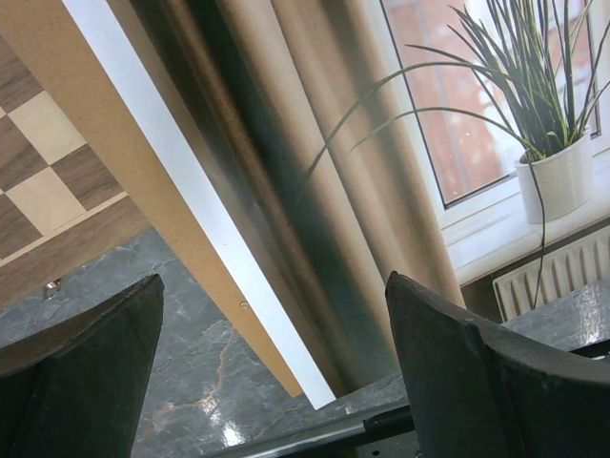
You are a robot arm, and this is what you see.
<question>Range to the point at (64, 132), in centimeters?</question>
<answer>20.0</answer>
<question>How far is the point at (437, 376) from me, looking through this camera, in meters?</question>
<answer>0.104</answer>
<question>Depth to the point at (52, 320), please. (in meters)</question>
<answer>0.274</answer>
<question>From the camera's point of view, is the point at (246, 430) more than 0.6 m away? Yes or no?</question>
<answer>no</answer>
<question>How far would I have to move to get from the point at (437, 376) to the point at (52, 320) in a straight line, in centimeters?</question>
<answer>27.0</answer>
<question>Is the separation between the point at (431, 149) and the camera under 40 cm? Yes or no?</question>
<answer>yes</answer>
